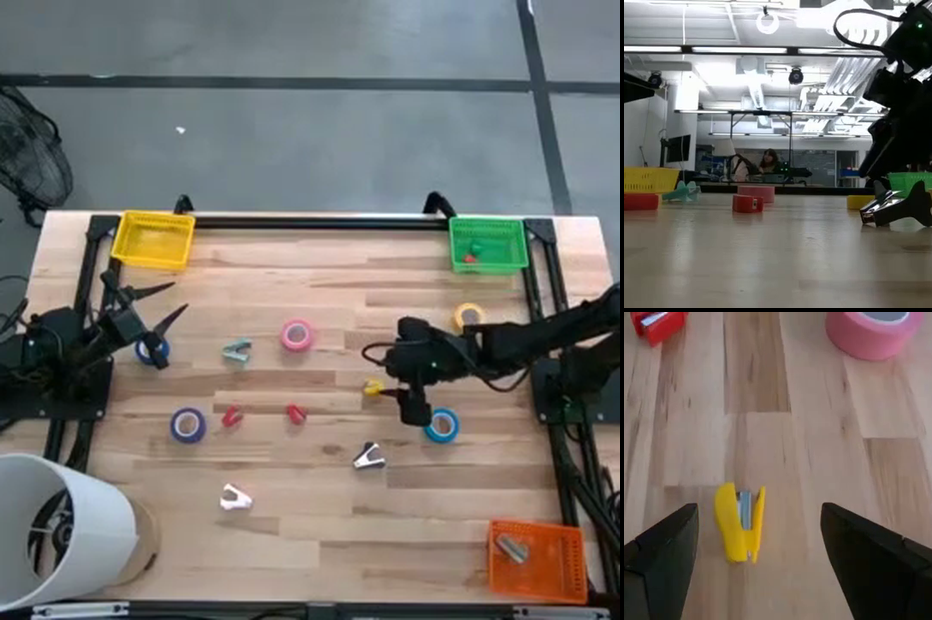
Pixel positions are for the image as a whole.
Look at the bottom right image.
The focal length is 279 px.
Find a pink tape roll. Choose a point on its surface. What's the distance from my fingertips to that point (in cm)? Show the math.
Where the fingertips would meet: pixel (765, 513), depth ≈ 10.9 cm
Pink tape roll: pixel (873, 329), depth ≈ 19.1 cm
Forward = object depth - fingertip depth = 19.1 - 10.9 = 8.2 cm
Right of the fingertips ≈ 8.3 cm
Down from the fingertips ≈ -11.3 cm
Distance = √(forward² + right² + down²) = √(8.2² + 8.3² + (-11.3)²) = 16.2 cm
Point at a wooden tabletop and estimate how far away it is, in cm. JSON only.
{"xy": [802, 483], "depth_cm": 16.3}
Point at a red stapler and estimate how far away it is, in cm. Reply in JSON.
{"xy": [657, 325], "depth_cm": 18.8}
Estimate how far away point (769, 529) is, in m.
0.151
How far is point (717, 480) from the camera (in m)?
0.161
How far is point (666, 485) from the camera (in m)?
0.158
